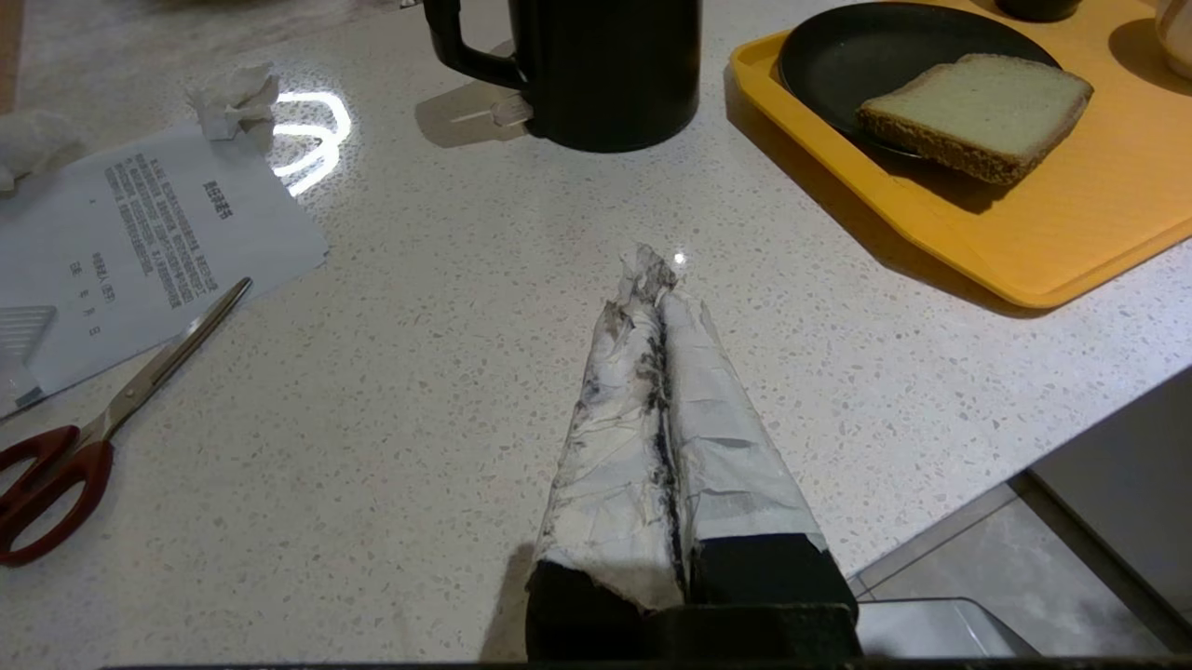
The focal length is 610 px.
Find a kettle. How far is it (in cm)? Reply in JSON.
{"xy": [604, 69], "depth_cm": 40.3}
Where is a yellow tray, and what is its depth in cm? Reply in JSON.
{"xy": [1024, 250], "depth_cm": 37.3}
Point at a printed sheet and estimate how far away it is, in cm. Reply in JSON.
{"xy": [149, 242], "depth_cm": 43.9}
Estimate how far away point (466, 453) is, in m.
0.315
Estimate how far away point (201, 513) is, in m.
0.308
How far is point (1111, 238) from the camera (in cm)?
37.3
